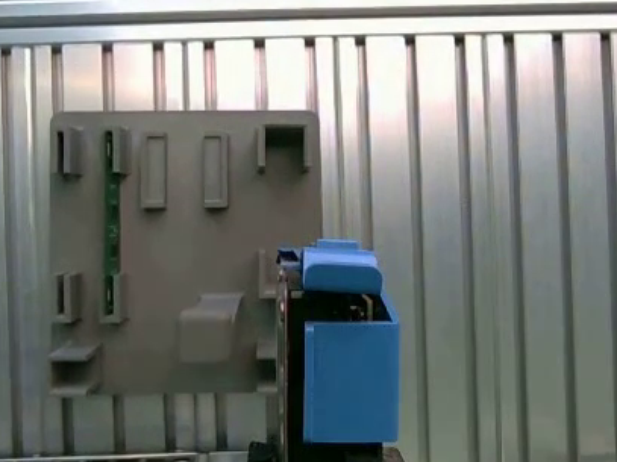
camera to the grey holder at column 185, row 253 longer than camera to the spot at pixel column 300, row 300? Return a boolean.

True

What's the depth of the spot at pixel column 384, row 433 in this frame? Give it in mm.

122 mm

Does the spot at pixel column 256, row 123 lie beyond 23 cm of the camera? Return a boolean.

True

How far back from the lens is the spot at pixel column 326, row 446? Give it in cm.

12.7 cm

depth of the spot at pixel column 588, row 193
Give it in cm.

48.0 cm

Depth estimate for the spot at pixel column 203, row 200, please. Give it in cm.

45.0 cm

